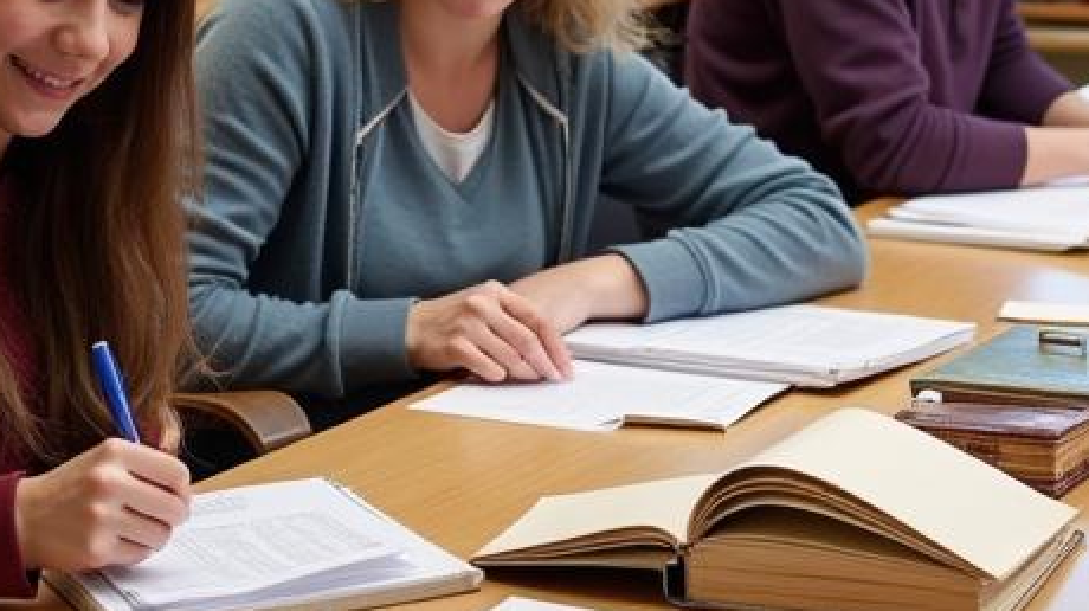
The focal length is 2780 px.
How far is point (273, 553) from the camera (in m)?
1.850
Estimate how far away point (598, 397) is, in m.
2.275
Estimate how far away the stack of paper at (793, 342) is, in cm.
243.2
